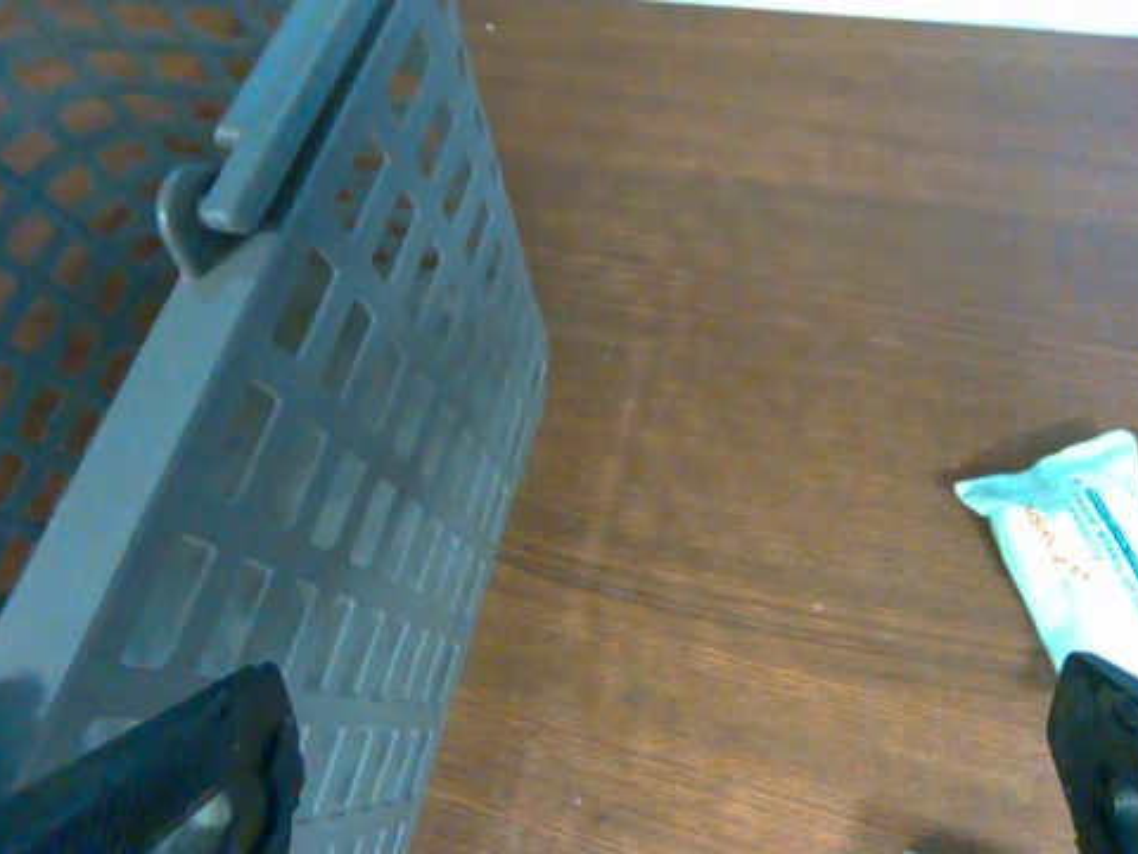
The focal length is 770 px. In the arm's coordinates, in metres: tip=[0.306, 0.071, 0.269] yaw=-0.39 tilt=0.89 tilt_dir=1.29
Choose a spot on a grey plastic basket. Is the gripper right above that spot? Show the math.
Grey plastic basket: pixel (278, 525)
Going straight down, the gripper lands at: (751, 761)
Error right in the picture: about -0.108 m
Error up in the picture: about 0.047 m
Picture right, in the arm's axes = (cos(yaw), sin(yaw)) = (cos(-0.39), sin(-0.39)) = (0.925, -0.380)
Picture up, in the arm's axes = (-sin(yaw), cos(yaw)) = (0.380, 0.925)
Move = error right * picture right + error up * picture up = -0.108 * (0.925, -0.380) + 0.047 * (0.380, 0.925) = (-0.082, 0.085) m
Goal = tip + move = (0.306, 0.071) + (-0.082, 0.085) = (0.224, 0.156) m
Length of the move = sqrt((-0.082)^2 + 0.085^2) = 0.118 m
Lined up (within 0.02 m)? 0.118 >= 0.02, so no
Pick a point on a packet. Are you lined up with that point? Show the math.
Packet: pixel (1089, 553)
Going straight down, the gripper lands at: (751, 761)
Error right in the picture: about 0.151 m
Error up in the picture: about 0.084 m
Picture right, in the arm's axes = (cos(yaw), sin(yaw)) = (cos(-0.39), sin(-0.39)) = (0.925, -0.380)
Picture up, in the arm's axes = (-sin(yaw), cos(yaw)) = (0.380, 0.925)
Move = error right * picture right + error up * picture up = 0.151 * (0.925, -0.380) + 0.084 * (0.380, 0.925) = (0.172, 0.020) m
Goal = tip + move = (0.306, 0.071) + (0.172, 0.020) = (0.478, 0.091) m
Length of the move = sqrt(0.172^2 + 0.020^2) = 0.173 m
Lined up (within 0.02 m)? 0.173 >= 0.02, so no
